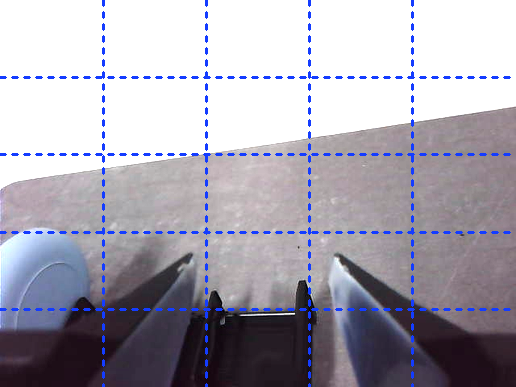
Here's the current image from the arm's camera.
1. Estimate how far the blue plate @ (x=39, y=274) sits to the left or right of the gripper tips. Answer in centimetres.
24.5 centimetres left
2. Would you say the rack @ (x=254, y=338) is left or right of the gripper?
left
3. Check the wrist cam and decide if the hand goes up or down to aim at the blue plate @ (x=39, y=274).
down
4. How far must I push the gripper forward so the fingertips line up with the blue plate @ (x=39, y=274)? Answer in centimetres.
22.5 centimetres
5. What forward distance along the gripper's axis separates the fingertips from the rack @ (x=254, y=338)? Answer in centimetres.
24.2 centimetres
